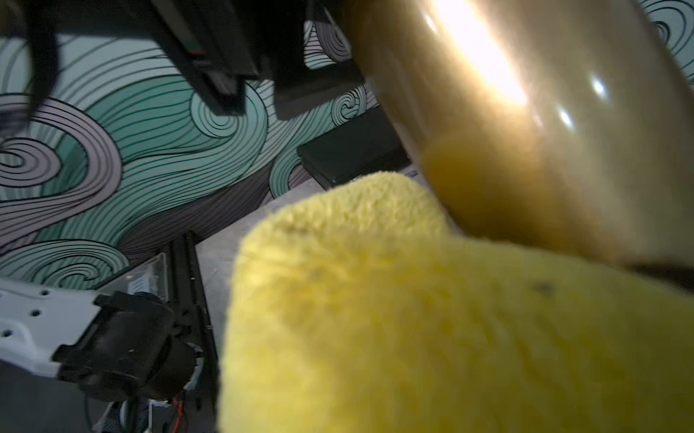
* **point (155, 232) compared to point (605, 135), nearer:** point (605, 135)
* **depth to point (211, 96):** 10.2 centimetres
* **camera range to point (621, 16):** 6.1 centimetres
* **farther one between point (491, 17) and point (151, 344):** point (151, 344)
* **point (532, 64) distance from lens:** 6.2 centimetres
